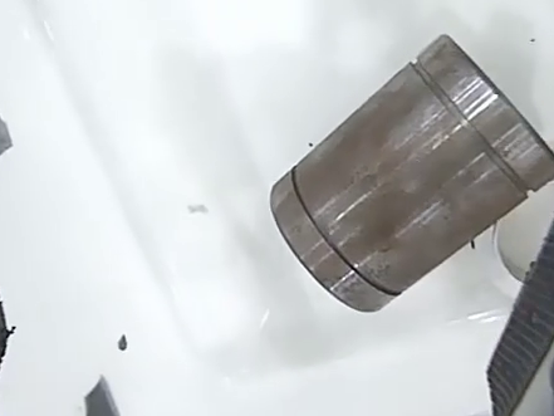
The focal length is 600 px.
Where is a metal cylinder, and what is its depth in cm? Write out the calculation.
Location: (412, 174)
Endpoints: (308, 272), (507, 99)
Apparent size = sqrt((507 - 308)**2 + (272 - 99)**2) = 264 px
True size ~ 7.0 cm
Distance from the camera = focal length * true size / apparent size = 600 * 7.0 / 264 = 15.9 cm
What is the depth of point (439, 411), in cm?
23.0
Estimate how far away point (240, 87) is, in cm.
21.2
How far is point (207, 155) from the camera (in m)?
0.222
